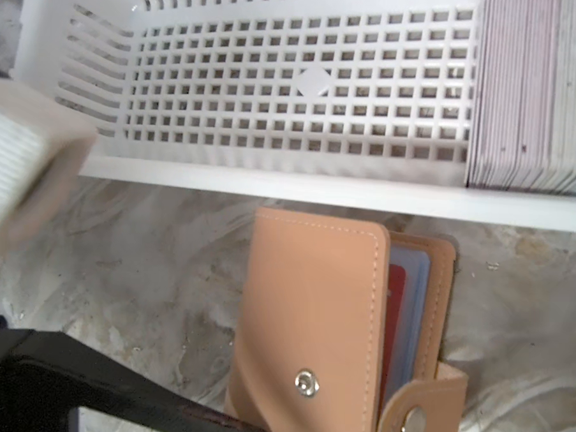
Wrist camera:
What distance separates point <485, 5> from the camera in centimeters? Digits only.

9.9

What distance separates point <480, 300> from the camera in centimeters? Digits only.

14.0

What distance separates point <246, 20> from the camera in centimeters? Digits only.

21.9

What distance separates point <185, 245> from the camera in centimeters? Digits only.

22.3

